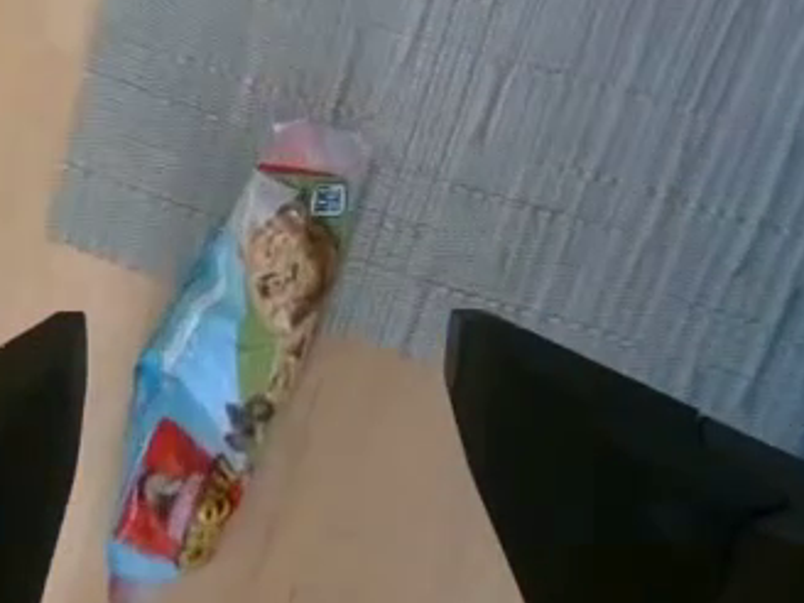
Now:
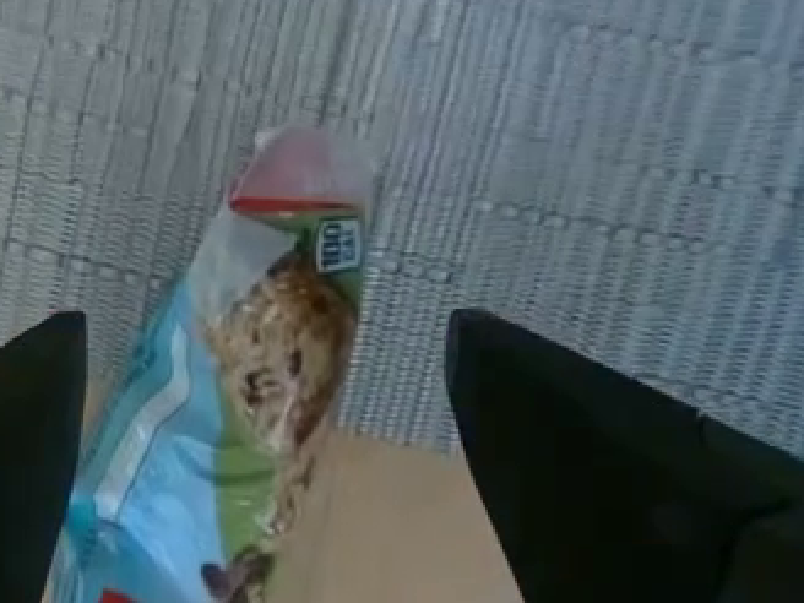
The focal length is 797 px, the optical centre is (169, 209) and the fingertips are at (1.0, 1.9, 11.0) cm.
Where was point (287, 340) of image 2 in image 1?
[289, 256]
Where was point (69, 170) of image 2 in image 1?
[162, 138]
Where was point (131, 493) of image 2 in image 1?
[183, 355]
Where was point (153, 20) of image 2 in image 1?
[226, 42]
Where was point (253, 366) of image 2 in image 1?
[266, 271]
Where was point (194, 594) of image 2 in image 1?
[220, 424]
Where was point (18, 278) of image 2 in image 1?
[123, 209]
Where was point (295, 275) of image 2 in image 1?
[296, 216]
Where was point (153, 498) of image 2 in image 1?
[197, 358]
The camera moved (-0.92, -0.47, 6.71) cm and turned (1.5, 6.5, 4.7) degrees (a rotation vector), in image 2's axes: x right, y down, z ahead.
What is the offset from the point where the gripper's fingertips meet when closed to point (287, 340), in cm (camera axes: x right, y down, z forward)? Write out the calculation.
Match in image 1: (289, 256)
Lens distortion: small
Corrected for the turn = (289, 256) rotated by (-1.5, -6.5, -4.7) degrees = (202, 270)
Disparity in x = 202 - 287 = -85 px
Pixels from centre = 202 - 169 = 33 px
Depth = (focal length · move right - pixels from centre · move ahead) / disparity = (797 · (-0.92) - 33 · 6.71) / (-85) = (-733.24 - 221.43) / (-85) = -954.67 / (-85) = 11.2 cm
Right of the camera = (x - centre x) · depth / focal length = (287 - 169) · 11.2 / 797 = 1.7 cm
Down from the camera = (y - centre y) · depth / focal length = (340 - 209) · 11.2 / 797 = 1.8 cm
From the fingertips = (right, down, depth) - fingertips = (1.7, 1.8, 11.2) - (1.0, 1.9, 11.0) = (0.7, -0.1, 0.2) cm
Would the fingertips close on that exact spot? yes
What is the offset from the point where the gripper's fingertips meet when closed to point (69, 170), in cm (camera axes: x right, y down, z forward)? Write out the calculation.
Match in image 1: (162, 138)
Lens distortion: small
Corrected for the turn = (162, 138) rotated by (-1.5, -6.5, -4.7) degrees = (66, 163)
Disparity in y = 163 - 170 = -7 px, too small to triangulate
Estimated depth ≈ 13.8 cm
Right of the camera = (x - centre x) · depth / focal length = (69 - 169) · 13.8 / 797 = -1.7 cm
Down from the camera = (y - centre y) · depth / focal length = (170 - 209) · 13.8 / 797 = -0.7 cm
From the fingertips = (right, down, depth) - fingertips = (-1.7, -0.7, 13.8) - (1.0, 1.9, 11.0) = (-2.7, -2.6, 2.8) cm
Would the fingertips close on that exact spot? no
